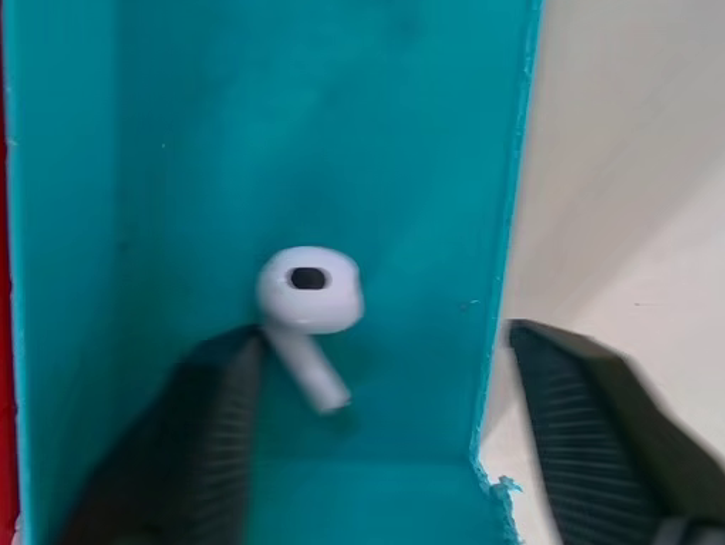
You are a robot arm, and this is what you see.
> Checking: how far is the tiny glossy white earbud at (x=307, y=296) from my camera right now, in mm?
I'd estimate 100 millimetres.
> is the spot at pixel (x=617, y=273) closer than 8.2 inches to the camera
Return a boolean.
True
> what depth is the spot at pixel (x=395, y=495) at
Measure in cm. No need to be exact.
Depth: 11 centimetres.
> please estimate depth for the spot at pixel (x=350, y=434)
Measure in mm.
Maybe 113 millimetres.
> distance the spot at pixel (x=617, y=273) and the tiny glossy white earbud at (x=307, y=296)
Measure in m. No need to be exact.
About 0.07 metres.
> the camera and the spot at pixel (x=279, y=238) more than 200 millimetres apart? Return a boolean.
False
